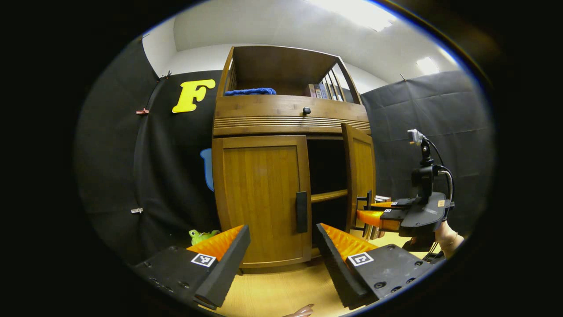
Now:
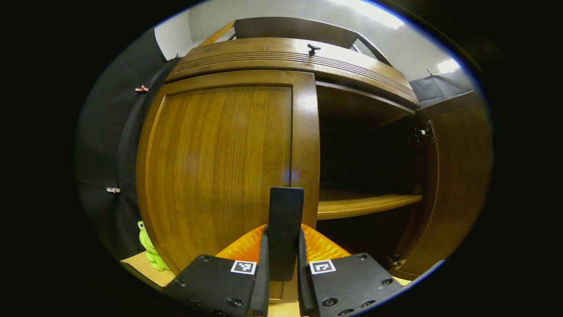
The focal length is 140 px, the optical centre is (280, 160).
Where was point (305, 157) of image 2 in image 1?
[305, 178]
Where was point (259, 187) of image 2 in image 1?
[288, 192]
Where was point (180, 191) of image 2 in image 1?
[251, 200]
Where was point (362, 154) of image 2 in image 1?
[336, 160]
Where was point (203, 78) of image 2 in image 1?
[247, 138]
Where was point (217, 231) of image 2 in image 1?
[272, 214]
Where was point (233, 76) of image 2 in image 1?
[266, 139]
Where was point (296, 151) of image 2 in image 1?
[301, 176]
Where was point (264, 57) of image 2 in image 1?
[279, 122]
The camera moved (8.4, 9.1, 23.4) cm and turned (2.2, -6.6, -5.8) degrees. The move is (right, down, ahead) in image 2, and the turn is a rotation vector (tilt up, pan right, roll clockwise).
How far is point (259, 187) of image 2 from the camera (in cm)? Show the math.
Match in image 1: (288, 192)
Lens distortion: small
Corrected for the turn = (288, 192) rotated by (-2.2, 6.6, 5.8) degrees = (301, 200)
Disparity in x = 301 - 259 = 42 px
Pixels from centre = 301 - 280 = 21 px
Depth = (focal length · move right - pixels from centre · move ahead) / disparity = (140 · 8.4 - 21 · 23.4) / 42 = (1176 - 491.4) / 42 = 684.6 / 42 = 16.3 cm
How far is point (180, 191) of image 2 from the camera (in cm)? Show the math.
Match in image 1: (251, 200)
Lens distortion: too large to triangulate
Depth by eye ≈ 15.2 cm
